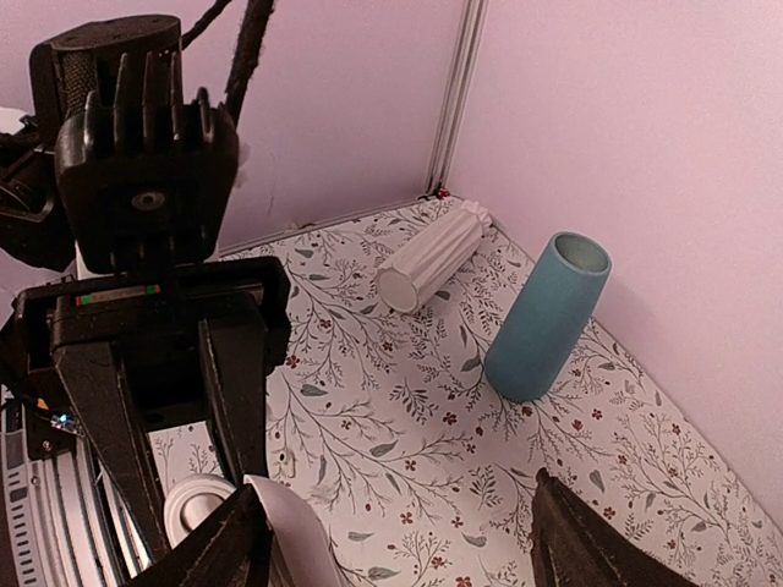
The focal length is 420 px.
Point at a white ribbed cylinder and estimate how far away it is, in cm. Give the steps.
Position in the image: (431, 257)
Endpoints: (415, 236), (453, 274)
Size in the image = √((453 - 415)² + (274 - 236)²) = 54 px
True size ≈ 7.8 cm
Depth = focal length · true size / size in the image = 420 · 7.8 / 54 = 60.7 cm
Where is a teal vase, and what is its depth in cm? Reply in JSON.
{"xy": [551, 312], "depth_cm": 40.9}
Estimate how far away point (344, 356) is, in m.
0.529
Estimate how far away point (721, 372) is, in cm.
45.6
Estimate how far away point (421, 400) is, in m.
0.497
